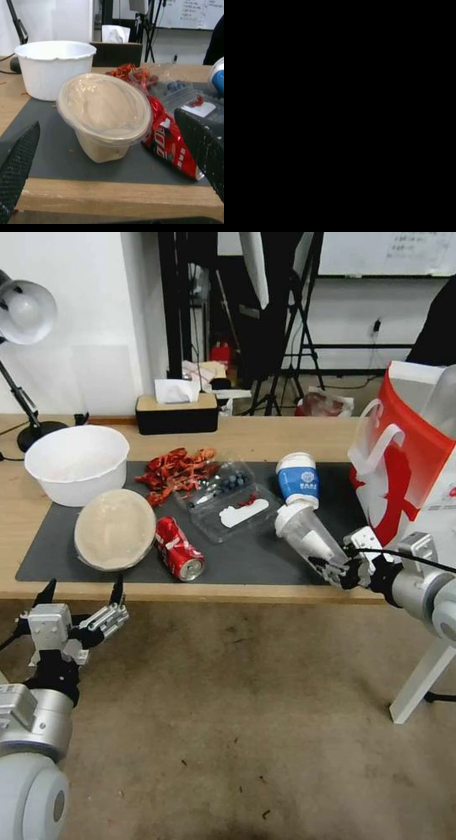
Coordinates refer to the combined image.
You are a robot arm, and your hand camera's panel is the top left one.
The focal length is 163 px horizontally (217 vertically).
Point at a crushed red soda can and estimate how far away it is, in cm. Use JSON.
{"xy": [170, 144], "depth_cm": 23.7}
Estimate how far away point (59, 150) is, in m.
0.27
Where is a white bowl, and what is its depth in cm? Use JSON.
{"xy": [54, 67], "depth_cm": 37.5}
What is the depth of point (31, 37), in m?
0.78
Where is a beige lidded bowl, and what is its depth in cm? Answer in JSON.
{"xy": [104, 115], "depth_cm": 27.8}
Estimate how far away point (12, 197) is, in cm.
8.1
